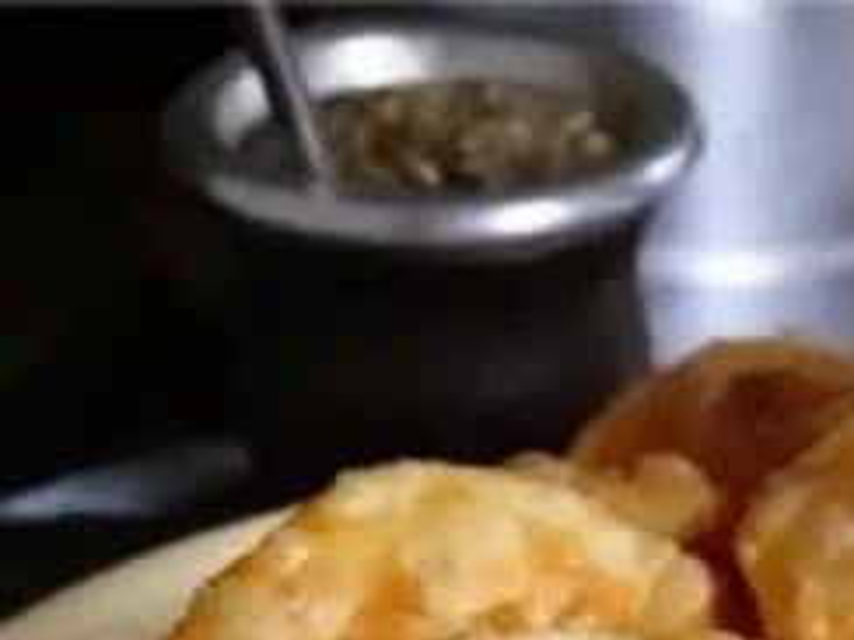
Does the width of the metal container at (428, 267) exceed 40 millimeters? Yes
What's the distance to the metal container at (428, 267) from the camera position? 99.8 centimeters
